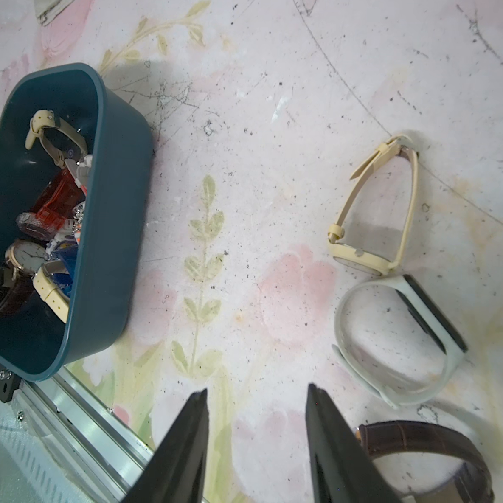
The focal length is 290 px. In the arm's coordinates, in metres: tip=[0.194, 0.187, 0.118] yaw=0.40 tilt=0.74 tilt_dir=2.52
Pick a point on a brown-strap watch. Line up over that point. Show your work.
Brown-strap watch: pixel (433, 444)
Where the gripper would land: (325, 347)
Offset right in the image: about 0.058 m
Offset up in the image: about -0.033 m
Image right, in the arm's axes = (cos(yaw), sin(yaw)) = (cos(0.40), sin(0.40)) = (0.921, 0.389)
Image up, in the arm's axes = (-sin(yaw), cos(yaw)) = (-0.389, 0.921)
Move = offset right * image right + offset up * image up = 0.058 * (0.921, 0.389) + (-0.033) * (-0.389, 0.921) = (0.066, -0.008) m
Goal = tip + move = (0.194, 0.187) + (0.066, -0.008) = (0.260, 0.179) m
Distance to move = sqrt(0.066^2 + (-0.008)^2) = 0.066 m
Already lined up (within 0.02 m)? 0.066 >= 0.02, so no
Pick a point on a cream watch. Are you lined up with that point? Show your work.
Cream watch: pixel (376, 214)
Where the gripper would land: (325, 347)
Offset right in the image: about 0.037 m
Offset up in the image: about 0.081 m
Image right, in the arm's axes = (cos(yaw), sin(yaw)) = (cos(0.40), sin(0.40)) = (0.921, 0.389)
Image up, in the arm's axes = (-sin(yaw), cos(yaw)) = (-0.389, 0.921)
Move = offset right * image right + offset up * image up = 0.037 * (0.921, 0.389) + 0.081 * (-0.389, 0.921) = (0.003, 0.089) m
Goal = tip + move = (0.194, 0.187) + (0.003, 0.089) = (0.197, 0.276) m
Distance to move = sqrt(0.003^2 + 0.089^2) = 0.089 m
Lined up (within 0.02 m)? 0.089 >= 0.02, so no
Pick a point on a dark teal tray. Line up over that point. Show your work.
Dark teal tray: pixel (115, 242)
Where the gripper would land: (325, 347)
Offset right in the image: about -0.164 m
Offset up in the image: about 0.072 m
Image right, in the arm's axes = (cos(yaw), sin(yaw)) = (cos(0.40), sin(0.40)) = (0.921, 0.389)
Image up, in the arm's axes = (-sin(yaw), cos(yaw)) = (-0.389, 0.921)
Move = offset right * image right + offset up * image up = -0.164 * (0.921, 0.389) + 0.072 * (-0.389, 0.921) = (-0.179, 0.003) m
Goal = tip + move = (0.194, 0.187) + (-0.179, 0.003) = (0.015, 0.190) m
Distance to move = sqrt((-0.179)^2 + 0.003^2) = 0.179 m
Already lined up (within 0.02 m)? 0.179 >= 0.02, so no
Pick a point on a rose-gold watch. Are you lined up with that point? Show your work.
Rose-gold watch: pixel (26, 254)
Where the gripper would land: (325, 347)
Offset right in the image: about -0.283 m
Offset up in the image: about 0.066 m
Image right, in the arm's axes = (cos(yaw), sin(yaw)) = (cos(0.40), sin(0.40)) = (0.921, 0.389)
Image up, in the arm's axes = (-sin(yaw), cos(yaw)) = (-0.389, 0.921)
Move = offset right * image right + offset up * image up = -0.283 * (0.921, 0.389) + 0.066 * (-0.389, 0.921) = (-0.286, -0.049) m
Goal = tip + move = (0.194, 0.187) + (-0.286, -0.049) = (-0.092, 0.138) m
Distance to move = sqrt((-0.286)^2 + (-0.049)^2) = 0.290 m
Lined up (within 0.02 m)? 0.290 >= 0.02, so no
